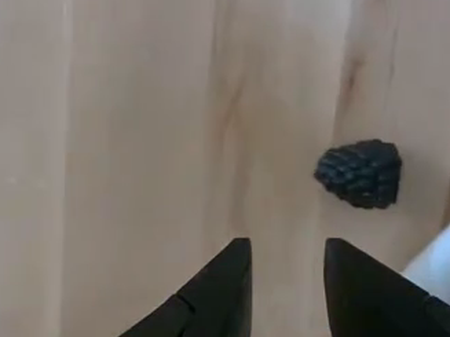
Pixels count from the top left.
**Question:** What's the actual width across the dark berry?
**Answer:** 1.1 inches

